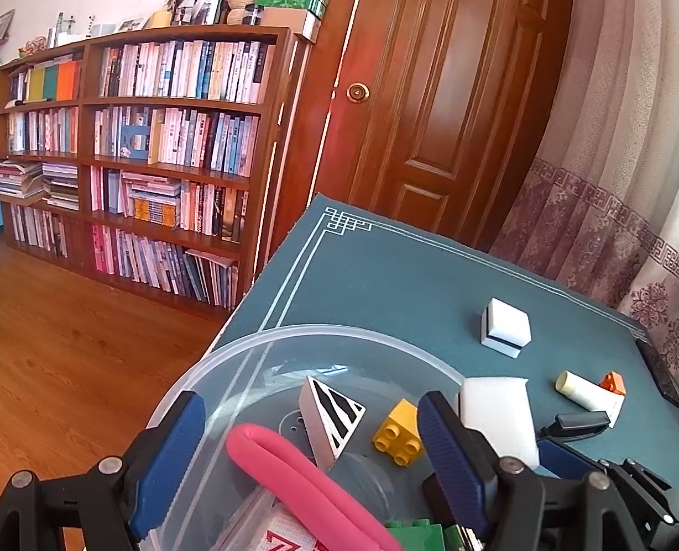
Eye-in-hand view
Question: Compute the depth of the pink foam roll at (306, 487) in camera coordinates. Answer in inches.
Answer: 5.0 in.

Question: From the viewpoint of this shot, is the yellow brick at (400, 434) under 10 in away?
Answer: Yes.

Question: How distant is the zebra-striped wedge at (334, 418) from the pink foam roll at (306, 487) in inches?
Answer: 2.0 in.

